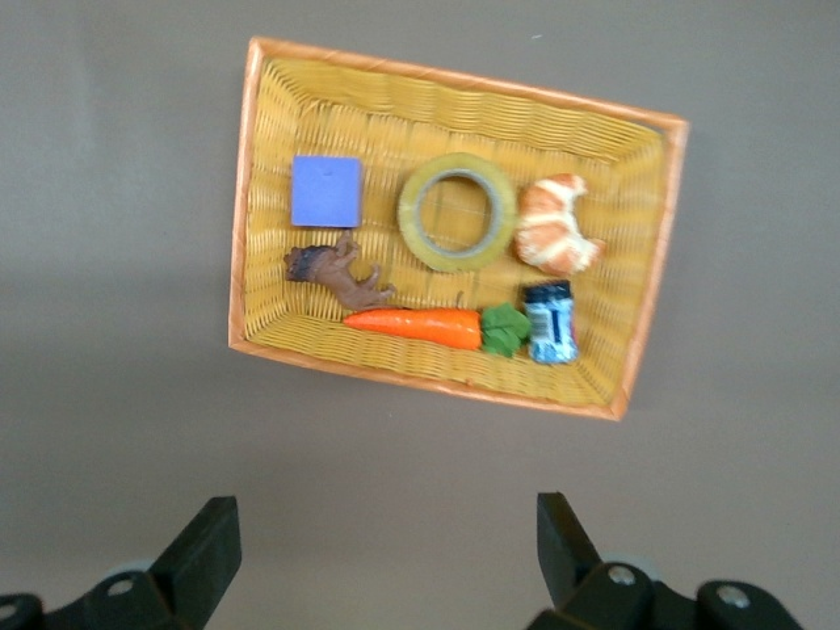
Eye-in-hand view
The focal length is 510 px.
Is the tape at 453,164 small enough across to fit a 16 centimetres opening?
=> Yes
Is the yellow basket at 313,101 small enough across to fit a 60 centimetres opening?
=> Yes
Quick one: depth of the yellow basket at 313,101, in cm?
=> 49.7 centimetres
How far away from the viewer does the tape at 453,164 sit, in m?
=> 0.474 metres
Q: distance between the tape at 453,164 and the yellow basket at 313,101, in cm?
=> 15.5 centimetres
